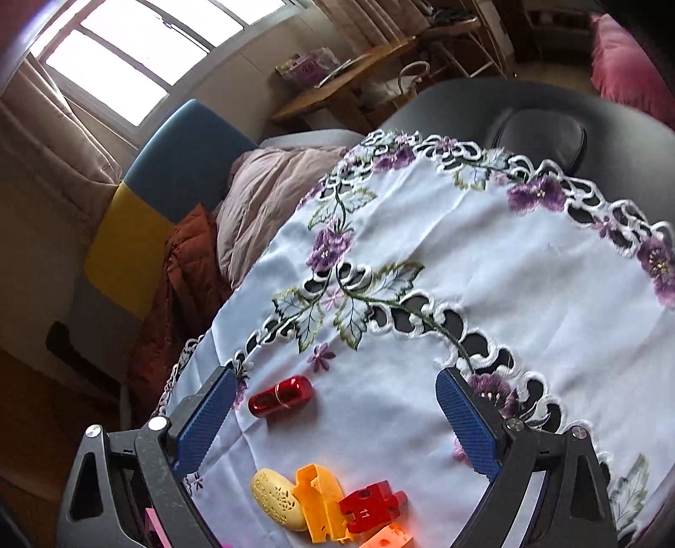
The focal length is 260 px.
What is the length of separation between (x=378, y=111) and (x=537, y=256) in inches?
31.21

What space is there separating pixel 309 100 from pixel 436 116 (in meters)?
0.566

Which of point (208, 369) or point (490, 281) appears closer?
point (490, 281)

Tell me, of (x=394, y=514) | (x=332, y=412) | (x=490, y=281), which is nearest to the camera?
(x=394, y=514)

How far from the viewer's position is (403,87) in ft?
2.099

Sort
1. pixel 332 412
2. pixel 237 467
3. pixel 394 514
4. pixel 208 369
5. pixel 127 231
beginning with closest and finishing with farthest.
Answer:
pixel 394 514 → pixel 332 412 → pixel 237 467 → pixel 208 369 → pixel 127 231

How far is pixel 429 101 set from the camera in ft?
1.047

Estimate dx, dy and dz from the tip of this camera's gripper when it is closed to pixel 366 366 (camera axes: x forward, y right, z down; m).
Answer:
(0.070, 0.023, 0.021)

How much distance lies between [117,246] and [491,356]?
3.245 feet

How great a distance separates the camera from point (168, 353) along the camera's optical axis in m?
0.547

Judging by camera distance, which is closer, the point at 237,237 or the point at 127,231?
the point at 237,237

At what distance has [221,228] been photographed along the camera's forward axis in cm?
56.5

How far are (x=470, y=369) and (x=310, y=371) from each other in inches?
5.46

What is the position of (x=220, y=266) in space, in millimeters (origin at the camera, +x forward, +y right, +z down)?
(539, -257, -65)

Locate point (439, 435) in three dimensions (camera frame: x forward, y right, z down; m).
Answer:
(0.141, 0.067, 0.091)

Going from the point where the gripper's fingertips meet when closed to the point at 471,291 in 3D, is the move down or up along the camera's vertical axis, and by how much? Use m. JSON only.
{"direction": "up", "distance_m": 0.039}

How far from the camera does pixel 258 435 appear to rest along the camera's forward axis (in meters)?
0.229

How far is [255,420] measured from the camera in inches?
9.46

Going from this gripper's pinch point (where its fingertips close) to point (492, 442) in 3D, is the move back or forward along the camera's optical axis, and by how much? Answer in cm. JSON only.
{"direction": "back", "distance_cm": 7.0}

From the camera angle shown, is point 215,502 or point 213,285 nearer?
point 215,502

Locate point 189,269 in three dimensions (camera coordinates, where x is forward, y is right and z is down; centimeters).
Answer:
(52.6, -33.6, -5.7)

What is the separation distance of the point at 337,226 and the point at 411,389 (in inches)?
7.92

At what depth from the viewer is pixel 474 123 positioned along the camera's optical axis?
241 mm

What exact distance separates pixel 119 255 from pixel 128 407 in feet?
2.003

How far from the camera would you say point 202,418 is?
0.076 meters

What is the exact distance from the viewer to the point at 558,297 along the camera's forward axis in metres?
0.127

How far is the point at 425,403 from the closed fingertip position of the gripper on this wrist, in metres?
0.076
